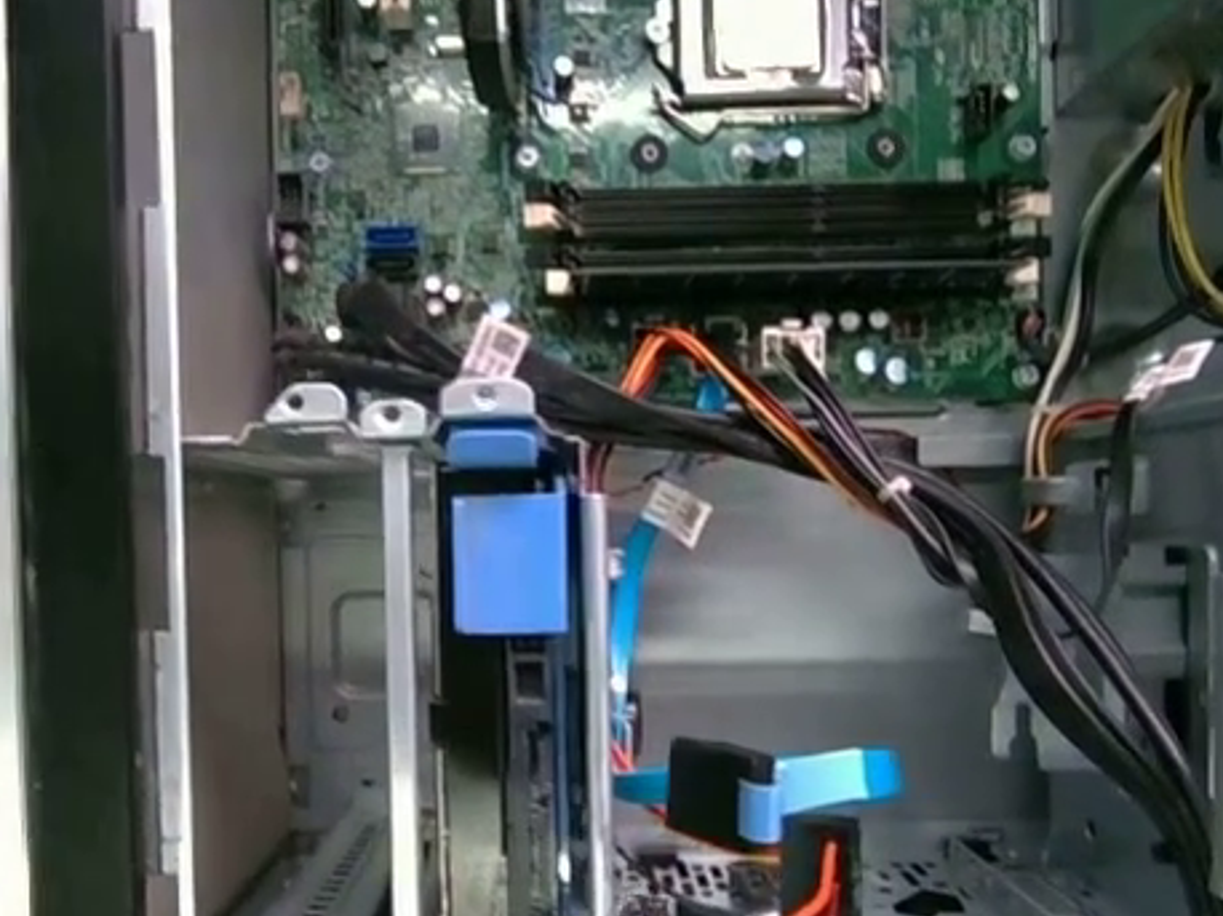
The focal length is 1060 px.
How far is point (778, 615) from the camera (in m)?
0.357
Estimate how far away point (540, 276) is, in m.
0.336
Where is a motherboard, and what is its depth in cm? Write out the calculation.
Position in the image: (586, 121)
Edges: (279, 152), (1045, 152)
Span in the image = 1045 - 279 = 766 px
Real span ≈ 24.4 cm
Depth = focal length * real span / span in the image = 1060 * 24.4 / 766 = 33.8 cm
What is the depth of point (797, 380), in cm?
29.7
